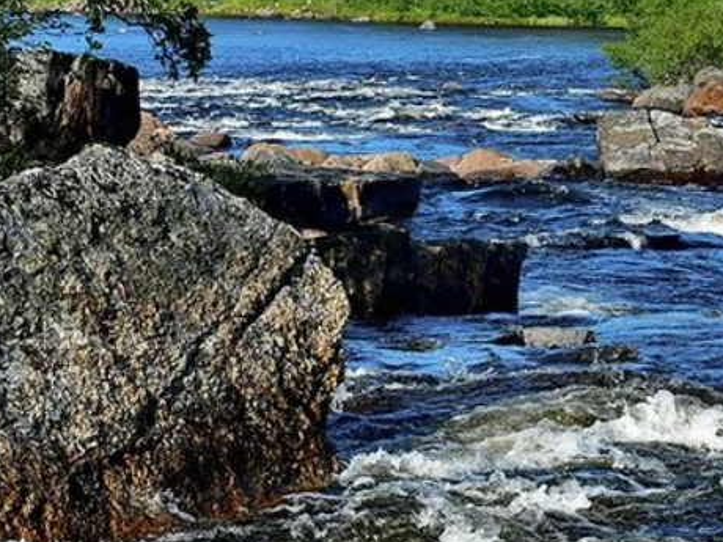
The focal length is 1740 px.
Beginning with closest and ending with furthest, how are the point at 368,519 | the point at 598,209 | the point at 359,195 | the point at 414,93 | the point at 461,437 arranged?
1. the point at 368,519
2. the point at 461,437
3. the point at 359,195
4. the point at 598,209
5. the point at 414,93

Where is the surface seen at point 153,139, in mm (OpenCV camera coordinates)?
(-3575, -2265, 29956)

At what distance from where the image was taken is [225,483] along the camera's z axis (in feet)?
43.1

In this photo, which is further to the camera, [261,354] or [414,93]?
[414,93]

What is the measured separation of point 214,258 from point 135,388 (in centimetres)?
141

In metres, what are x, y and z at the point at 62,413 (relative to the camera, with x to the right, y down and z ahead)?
(-2.15, 1.03, 12.50)

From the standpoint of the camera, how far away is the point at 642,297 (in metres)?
24.9

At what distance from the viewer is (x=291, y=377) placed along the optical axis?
13605mm

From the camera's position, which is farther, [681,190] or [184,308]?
[681,190]

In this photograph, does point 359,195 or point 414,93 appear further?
point 414,93

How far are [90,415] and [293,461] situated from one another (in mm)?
1842

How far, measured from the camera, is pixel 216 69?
3045 inches

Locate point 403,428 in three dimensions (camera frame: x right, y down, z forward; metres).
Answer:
(0.38, 1.44, 15.99)

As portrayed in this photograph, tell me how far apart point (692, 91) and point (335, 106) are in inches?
502

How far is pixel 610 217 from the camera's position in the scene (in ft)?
110

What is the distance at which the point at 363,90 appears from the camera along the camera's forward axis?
65.9 metres

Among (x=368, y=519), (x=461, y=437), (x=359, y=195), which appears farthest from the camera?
(x=359, y=195)

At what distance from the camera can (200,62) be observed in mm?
21009

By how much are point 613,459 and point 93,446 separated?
4641mm

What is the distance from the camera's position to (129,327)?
43.0ft

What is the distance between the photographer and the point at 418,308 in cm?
2297

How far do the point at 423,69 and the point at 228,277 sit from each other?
67.1 meters

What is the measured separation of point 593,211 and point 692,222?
2.11m
